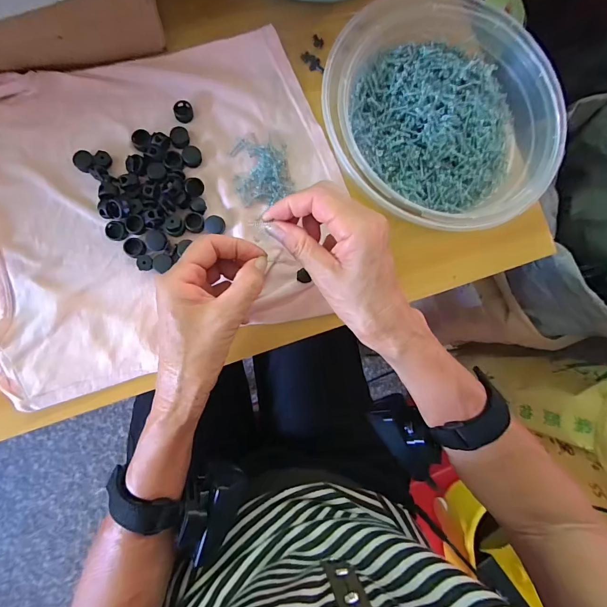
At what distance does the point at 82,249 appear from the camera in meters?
0.283

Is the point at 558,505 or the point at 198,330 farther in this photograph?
the point at 558,505

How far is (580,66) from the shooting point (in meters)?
0.782

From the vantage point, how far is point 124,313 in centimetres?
28.5

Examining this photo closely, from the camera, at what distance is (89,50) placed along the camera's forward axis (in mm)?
267

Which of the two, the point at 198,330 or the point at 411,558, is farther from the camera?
the point at 411,558

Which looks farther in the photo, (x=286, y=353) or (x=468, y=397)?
(x=286, y=353)

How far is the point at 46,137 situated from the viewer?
0.912 feet

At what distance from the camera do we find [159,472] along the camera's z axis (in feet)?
0.778

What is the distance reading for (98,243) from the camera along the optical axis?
287mm

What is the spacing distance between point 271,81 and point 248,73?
2.3 cm

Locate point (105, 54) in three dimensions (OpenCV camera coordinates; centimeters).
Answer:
(-17.5, -22.0, 27.8)

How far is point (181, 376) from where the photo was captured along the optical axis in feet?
0.728

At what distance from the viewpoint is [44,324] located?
0.268m

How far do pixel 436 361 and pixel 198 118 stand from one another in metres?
0.290

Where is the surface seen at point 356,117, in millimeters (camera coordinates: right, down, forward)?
(47, -175, 322)

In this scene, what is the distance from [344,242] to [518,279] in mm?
439

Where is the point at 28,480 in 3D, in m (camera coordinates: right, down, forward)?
(-0.590, 0.378, 0.696)

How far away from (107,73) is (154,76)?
4.1 centimetres

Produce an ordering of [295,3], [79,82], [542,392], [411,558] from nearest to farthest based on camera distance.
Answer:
[411,558], [79,82], [295,3], [542,392]

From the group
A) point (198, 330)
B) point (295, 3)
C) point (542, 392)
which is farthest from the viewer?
point (542, 392)

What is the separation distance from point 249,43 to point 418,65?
15.8cm

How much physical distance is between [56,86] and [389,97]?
301 millimetres
